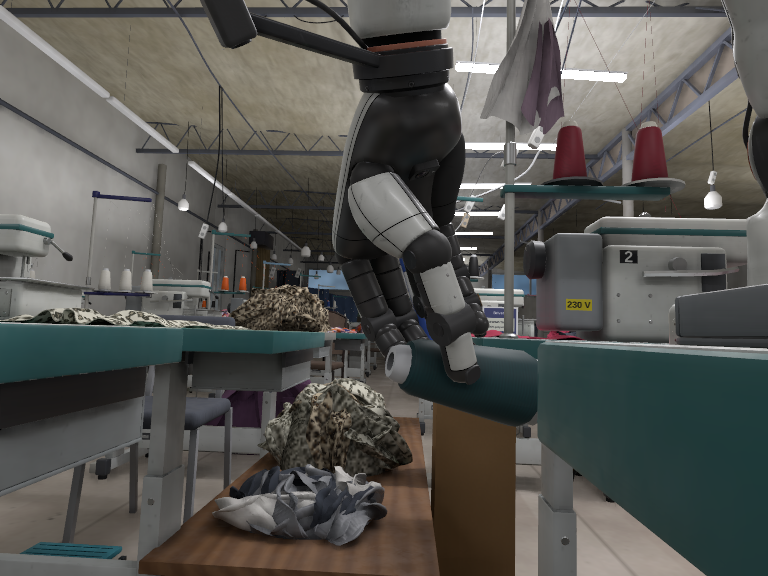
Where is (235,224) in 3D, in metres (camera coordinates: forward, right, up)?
(9.870, -2.992, 1.279)

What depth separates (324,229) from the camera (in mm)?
12394

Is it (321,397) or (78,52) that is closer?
(321,397)

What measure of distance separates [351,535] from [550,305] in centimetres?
64.5

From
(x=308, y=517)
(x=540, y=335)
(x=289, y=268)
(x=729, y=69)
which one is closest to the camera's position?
(x=308, y=517)

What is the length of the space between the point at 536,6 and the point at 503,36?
11.452ft

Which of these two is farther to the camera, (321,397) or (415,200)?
(321,397)

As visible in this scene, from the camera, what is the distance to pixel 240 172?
8198 millimetres

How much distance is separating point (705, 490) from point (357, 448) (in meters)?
1.530

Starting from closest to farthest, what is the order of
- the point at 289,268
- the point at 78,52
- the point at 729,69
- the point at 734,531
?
the point at 734,531, the point at 729,69, the point at 78,52, the point at 289,268

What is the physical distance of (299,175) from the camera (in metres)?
8.186

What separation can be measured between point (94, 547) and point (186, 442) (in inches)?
45.33

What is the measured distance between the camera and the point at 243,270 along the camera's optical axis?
10420 mm

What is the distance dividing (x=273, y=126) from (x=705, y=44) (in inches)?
177.23

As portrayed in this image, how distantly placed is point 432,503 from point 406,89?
1.506m

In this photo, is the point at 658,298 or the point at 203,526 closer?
the point at 658,298

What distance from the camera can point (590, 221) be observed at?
922.9 cm

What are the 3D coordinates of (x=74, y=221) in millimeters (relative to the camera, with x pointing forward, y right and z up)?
(5144, -3250, 698)

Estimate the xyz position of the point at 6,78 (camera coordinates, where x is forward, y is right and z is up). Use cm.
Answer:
(423.8, -326.6, 181.2)

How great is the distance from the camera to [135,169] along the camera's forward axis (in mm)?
6251

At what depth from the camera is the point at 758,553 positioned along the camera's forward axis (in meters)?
0.075

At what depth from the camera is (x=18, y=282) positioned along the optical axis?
1.100 metres

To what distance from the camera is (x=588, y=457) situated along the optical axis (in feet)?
0.475
